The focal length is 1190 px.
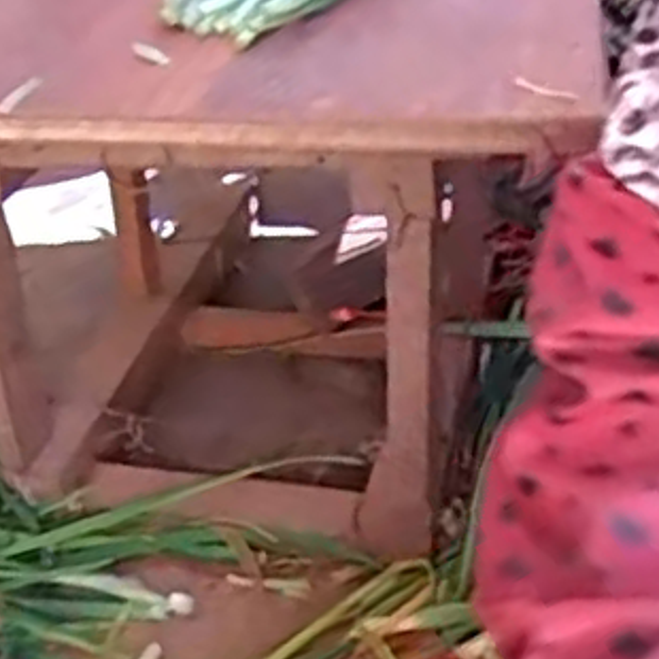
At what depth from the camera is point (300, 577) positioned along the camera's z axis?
26.34 inches

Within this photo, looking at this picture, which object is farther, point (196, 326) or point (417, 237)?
point (196, 326)

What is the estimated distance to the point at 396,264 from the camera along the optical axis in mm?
570

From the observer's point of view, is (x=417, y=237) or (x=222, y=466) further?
(x=222, y=466)

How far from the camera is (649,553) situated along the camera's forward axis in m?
0.311

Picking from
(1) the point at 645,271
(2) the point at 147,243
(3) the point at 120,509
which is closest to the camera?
(1) the point at 645,271

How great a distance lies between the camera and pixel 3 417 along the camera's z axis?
666 mm

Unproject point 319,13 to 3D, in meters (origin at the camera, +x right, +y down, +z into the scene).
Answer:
(-0.005, -0.153, 0.574)

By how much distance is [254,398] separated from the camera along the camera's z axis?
2.614ft

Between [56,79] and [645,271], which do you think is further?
[56,79]

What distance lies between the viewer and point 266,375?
820 millimetres

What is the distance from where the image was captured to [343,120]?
0.479m

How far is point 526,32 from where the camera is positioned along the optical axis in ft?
1.843

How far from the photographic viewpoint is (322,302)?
86.1 cm

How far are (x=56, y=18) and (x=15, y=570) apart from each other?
294mm

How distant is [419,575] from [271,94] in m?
0.289

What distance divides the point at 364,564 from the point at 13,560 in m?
0.194

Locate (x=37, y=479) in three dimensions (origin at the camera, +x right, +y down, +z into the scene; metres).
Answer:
(-0.171, 0.087, 0.693)

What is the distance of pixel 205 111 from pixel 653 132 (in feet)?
0.692

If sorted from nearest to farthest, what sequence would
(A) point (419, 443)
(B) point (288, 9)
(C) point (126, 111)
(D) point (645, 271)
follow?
(D) point (645, 271), (C) point (126, 111), (B) point (288, 9), (A) point (419, 443)

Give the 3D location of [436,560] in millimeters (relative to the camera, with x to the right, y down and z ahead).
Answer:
(59, 127, 658)

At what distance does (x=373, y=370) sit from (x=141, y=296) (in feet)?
0.565

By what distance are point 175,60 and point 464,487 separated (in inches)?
11.91
